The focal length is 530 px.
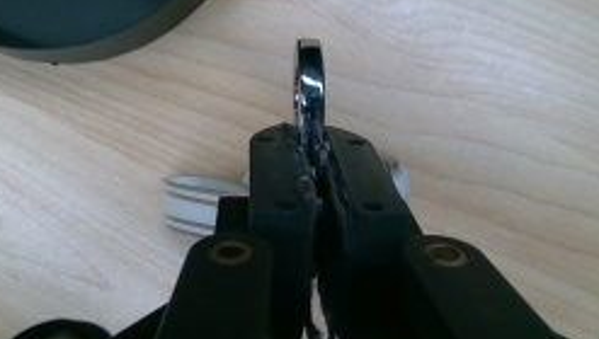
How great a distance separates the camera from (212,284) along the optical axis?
0.217 feet

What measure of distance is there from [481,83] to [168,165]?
5.06 inches

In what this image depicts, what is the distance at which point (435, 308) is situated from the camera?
0.213 feet

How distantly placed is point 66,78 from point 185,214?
0.237 feet

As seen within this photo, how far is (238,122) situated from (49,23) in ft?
0.28

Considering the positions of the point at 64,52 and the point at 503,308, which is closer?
the point at 503,308

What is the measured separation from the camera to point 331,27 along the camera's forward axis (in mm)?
209

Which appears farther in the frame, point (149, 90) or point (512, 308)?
point (149, 90)

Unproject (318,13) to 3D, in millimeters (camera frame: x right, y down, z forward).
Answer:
(7, -62, 209)

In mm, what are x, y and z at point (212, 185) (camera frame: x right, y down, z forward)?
(-35, 6, 208)

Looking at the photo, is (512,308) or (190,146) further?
(190,146)

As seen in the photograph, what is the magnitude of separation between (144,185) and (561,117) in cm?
16.8

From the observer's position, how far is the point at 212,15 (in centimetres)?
20.6

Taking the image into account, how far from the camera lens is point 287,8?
0.682 ft

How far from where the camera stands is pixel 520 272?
0.711 ft

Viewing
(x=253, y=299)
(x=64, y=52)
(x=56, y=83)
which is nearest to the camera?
(x=253, y=299)

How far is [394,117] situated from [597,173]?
84 mm

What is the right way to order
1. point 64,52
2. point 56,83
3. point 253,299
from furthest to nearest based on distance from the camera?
point 56,83
point 64,52
point 253,299

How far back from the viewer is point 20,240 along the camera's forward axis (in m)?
0.20

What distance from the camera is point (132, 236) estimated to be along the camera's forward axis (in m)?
0.21

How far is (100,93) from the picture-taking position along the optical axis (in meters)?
0.20

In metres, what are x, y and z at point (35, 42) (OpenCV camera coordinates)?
(-0.105, -0.051, 0.200)

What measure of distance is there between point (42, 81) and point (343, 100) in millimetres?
120
